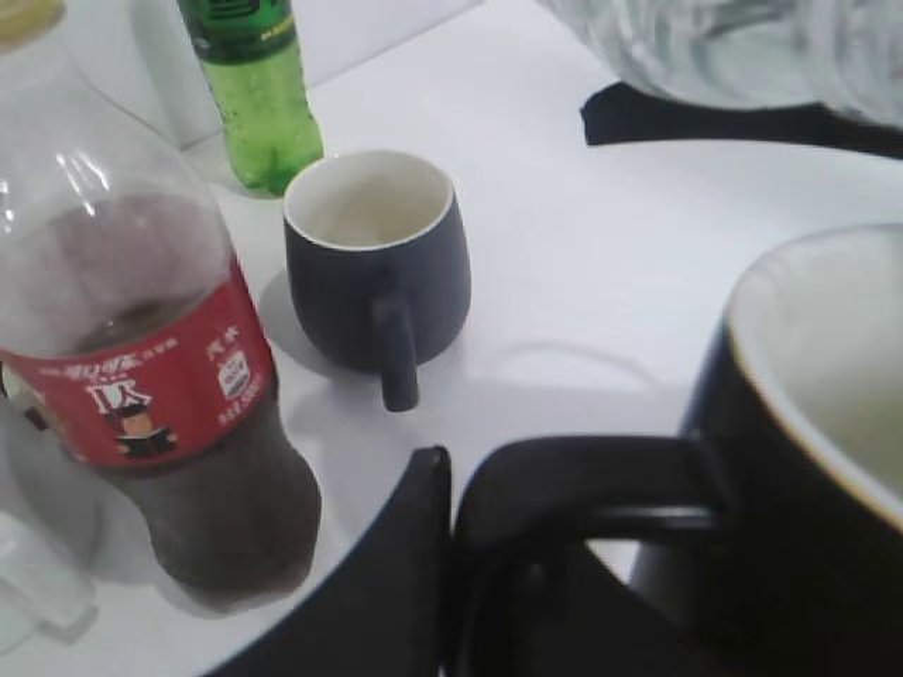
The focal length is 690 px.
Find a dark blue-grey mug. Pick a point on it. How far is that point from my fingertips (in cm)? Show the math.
Where the fingertips would meet: pixel (464, 497), depth ~ 12.0 cm
Dark blue-grey mug: pixel (376, 270), depth ~ 29.0 cm
Ahead = object depth - fingertip depth = 29.0 - 12.0 = 17.0 cm
Right of the fingertips ~ -3.4 cm
Down from the fingertips ~ -5.0 cm
Distance = sqrt(ahead**2 + right**2 + down**2) = sqrt(17.0**2 + (-3.4)**2 + (-5.0)**2) = 18.0 cm
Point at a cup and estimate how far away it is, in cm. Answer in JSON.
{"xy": [804, 478], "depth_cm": 6.6}
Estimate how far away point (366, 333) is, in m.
0.308
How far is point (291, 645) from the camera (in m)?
0.065
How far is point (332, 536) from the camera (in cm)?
28.6
